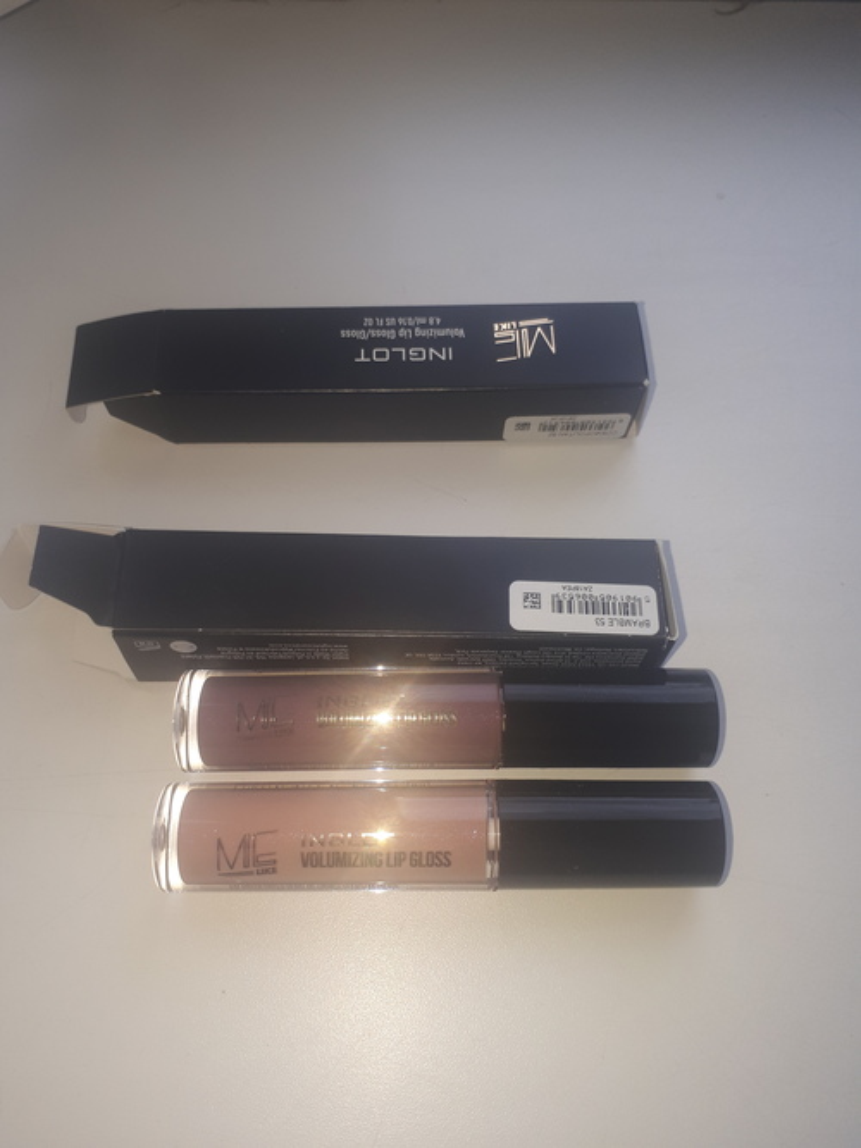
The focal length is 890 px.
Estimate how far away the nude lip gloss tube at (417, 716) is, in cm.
16.8
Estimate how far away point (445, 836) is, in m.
0.150
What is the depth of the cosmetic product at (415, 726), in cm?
16.8
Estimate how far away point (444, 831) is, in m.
0.150
